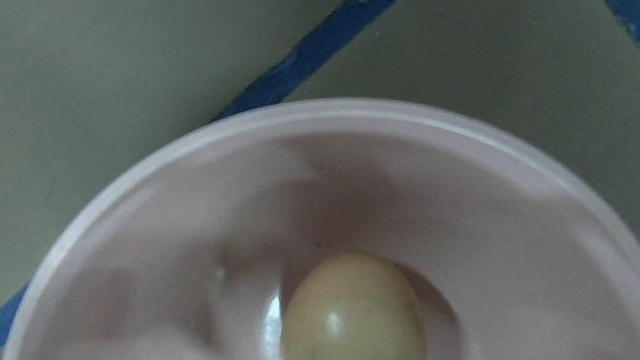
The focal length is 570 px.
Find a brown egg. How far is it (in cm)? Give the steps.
Pixel: (354, 349)
Edges: (282, 352), (426, 352)
Apparent size = 426 - 282 = 144 px
Physical size ≈ 4.0 cm
Depth = focal length · physical size / apparent size = 570 · 4.0 / 144 = 15.8 cm
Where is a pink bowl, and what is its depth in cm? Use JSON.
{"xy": [157, 227], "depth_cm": 13.6}
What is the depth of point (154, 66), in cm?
17.4
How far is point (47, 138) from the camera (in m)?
0.177
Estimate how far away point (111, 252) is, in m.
0.127
